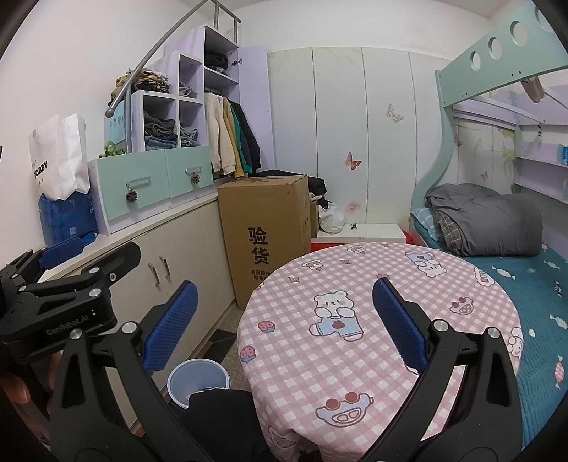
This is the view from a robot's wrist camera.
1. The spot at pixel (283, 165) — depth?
1724 millimetres
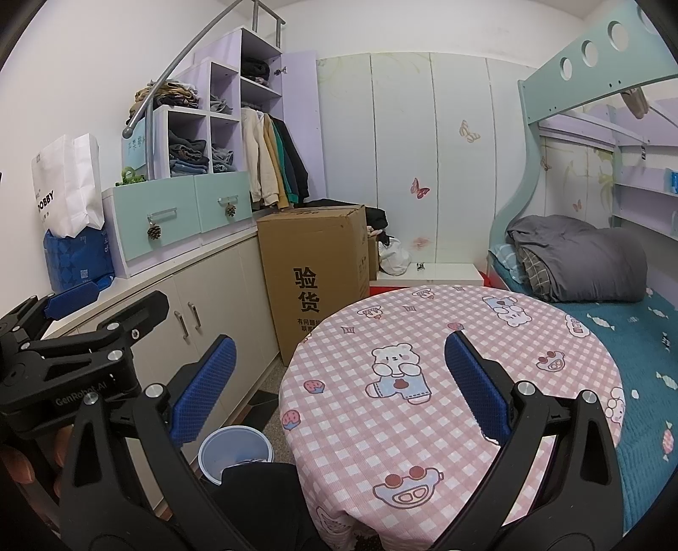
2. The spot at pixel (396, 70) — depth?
1347 millimetres
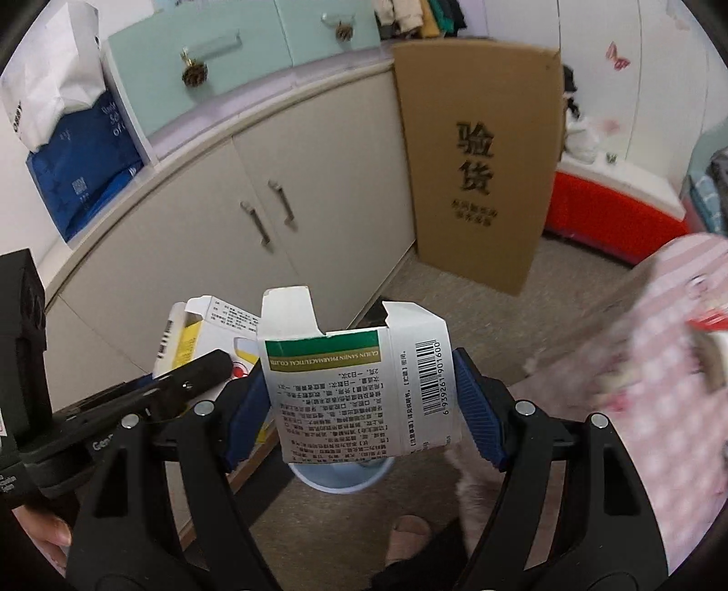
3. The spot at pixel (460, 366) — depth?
99 millimetres
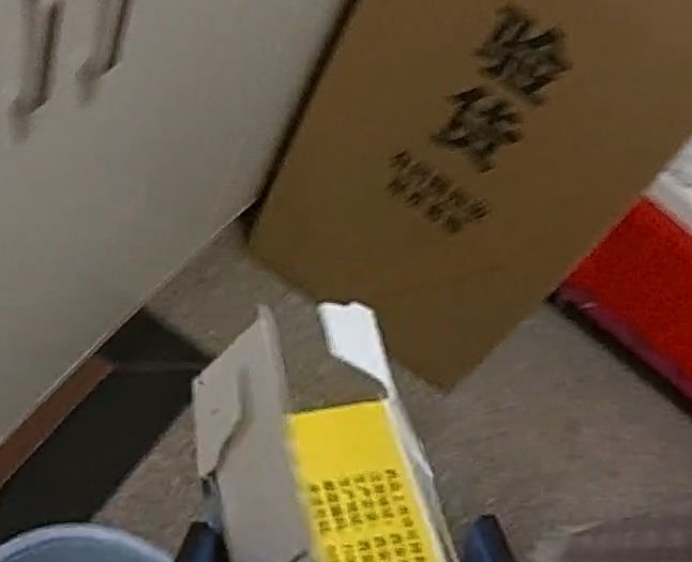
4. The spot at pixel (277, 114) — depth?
907 millimetres
